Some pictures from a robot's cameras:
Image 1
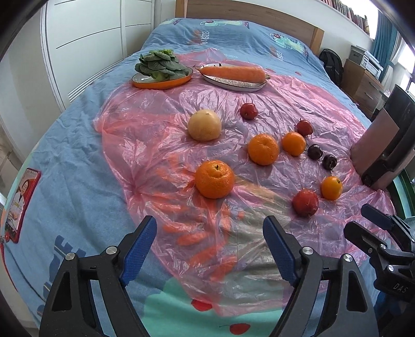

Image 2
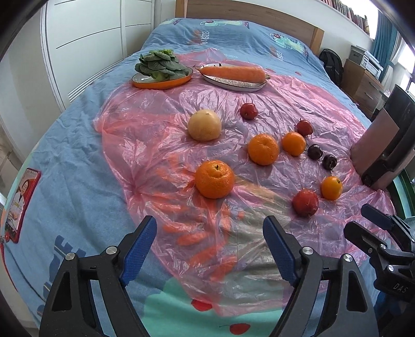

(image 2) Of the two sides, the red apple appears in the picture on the right.
